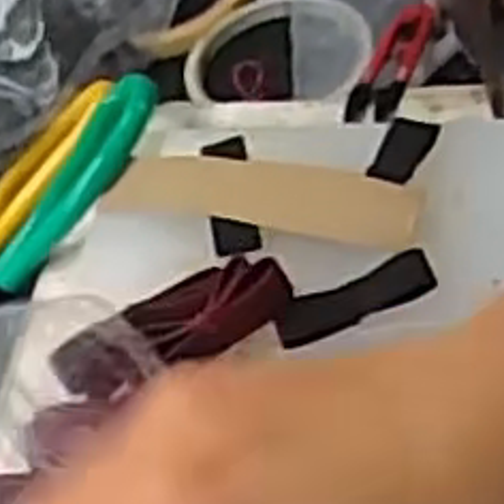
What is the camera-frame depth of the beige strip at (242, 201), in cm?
50.6
